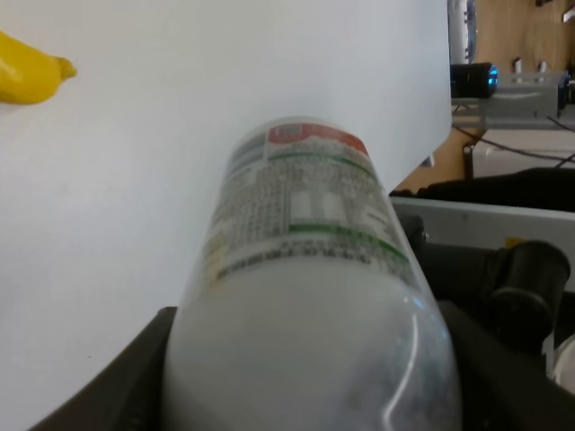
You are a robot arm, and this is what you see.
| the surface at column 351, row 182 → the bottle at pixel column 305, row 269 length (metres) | 0.04 |
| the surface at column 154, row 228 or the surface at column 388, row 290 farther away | surface at column 154, row 228 |
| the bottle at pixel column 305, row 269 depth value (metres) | 0.09 |
